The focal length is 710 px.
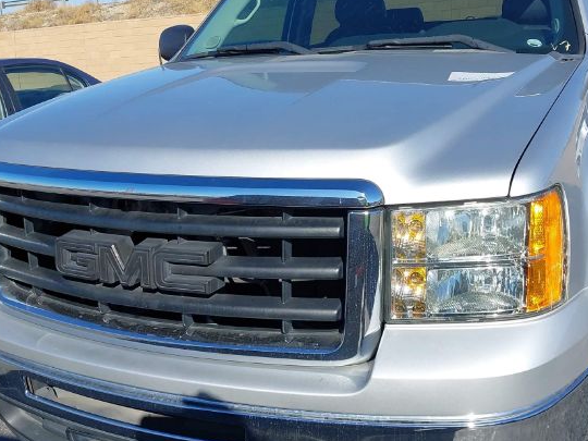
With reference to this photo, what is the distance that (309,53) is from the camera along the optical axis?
9.24 feet

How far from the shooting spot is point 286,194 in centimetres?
157

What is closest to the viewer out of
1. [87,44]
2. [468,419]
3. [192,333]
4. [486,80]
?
[468,419]

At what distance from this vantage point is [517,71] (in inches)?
87.9

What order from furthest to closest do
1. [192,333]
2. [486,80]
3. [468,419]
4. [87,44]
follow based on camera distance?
[87,44] → [486,80] → [192,333] → [468,419]

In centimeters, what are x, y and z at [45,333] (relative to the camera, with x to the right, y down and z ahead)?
(-69, 31, 199)

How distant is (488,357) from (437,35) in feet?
5.42

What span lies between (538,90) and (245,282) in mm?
994

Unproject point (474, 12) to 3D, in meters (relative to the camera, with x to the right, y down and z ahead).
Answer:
(0.74, -0.86, 2.88)

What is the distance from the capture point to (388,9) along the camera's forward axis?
3042 mm

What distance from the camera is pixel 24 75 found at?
20.6ft

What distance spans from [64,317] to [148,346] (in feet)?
1.04

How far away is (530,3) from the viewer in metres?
2.84

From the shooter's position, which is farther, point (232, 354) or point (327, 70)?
point (327, 70)

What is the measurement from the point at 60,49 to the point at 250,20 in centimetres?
2057

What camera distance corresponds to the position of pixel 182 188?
1.66m

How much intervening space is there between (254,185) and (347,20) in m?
1.68

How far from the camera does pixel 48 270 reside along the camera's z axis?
203cm

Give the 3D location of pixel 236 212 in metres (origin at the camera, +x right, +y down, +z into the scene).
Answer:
(-0.14, -0.02, 1.70)

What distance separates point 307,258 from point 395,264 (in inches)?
8.1

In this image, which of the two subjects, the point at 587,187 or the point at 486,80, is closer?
the point at 587,187

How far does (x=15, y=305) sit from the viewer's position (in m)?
2.10

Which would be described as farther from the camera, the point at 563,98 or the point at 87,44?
the point at 87,44
